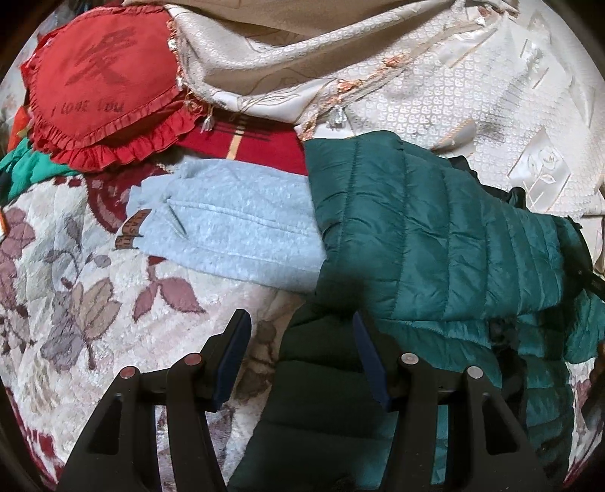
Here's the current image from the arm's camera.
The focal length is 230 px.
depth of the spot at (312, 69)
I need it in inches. Around 9.8 inches.
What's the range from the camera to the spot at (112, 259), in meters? Around 0.208 meters.
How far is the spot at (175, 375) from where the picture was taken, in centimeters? Around 6.4 centimeters.
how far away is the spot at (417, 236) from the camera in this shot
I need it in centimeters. Around 17.0 centimeters.
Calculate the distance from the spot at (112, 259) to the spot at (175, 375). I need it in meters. Around 0.234 meters.
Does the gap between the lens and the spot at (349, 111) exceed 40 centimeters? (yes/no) No.
